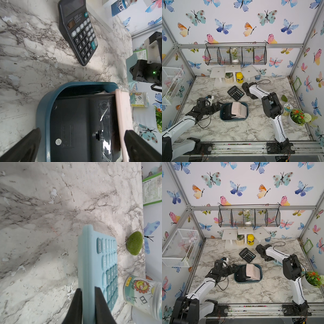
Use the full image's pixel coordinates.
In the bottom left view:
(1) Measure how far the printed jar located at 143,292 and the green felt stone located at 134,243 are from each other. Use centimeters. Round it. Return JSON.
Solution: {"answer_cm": 12}
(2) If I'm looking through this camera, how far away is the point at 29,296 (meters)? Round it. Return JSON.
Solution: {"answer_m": 0.13}
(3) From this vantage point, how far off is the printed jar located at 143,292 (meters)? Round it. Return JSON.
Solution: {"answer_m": 0.23}
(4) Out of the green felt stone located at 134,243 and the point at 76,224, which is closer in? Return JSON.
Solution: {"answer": "point at 76,224"}
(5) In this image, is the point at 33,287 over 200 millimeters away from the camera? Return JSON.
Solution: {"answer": false}
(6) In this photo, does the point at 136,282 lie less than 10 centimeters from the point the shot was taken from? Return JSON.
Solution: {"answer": false}
